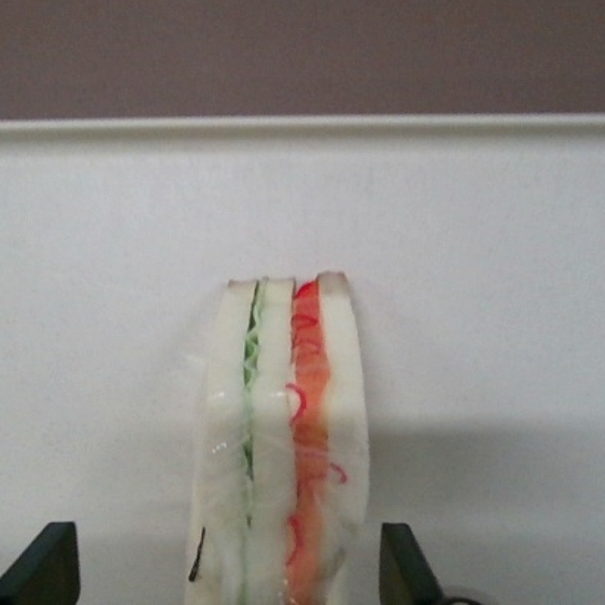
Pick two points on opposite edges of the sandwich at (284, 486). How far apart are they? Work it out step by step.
Actual size ≈ 5.2 cm
Edge pixels: (192, 480), (368, 493)
Size in pixels = √((368 - 192)² + (493 - 480)²) = 176 px
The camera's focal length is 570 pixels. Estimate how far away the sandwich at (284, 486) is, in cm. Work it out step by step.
Distance = focal length · actual size / size in pixels = 570 · 5.2 / 176 = 16.8 cm
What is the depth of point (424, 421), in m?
0.225
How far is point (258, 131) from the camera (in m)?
0.221
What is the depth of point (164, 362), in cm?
22.5
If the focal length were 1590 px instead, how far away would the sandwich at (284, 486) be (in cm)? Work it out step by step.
Distance = focal length · actual size / size in pixels = 1590 · 5.2 / 176 = 47.0 cm
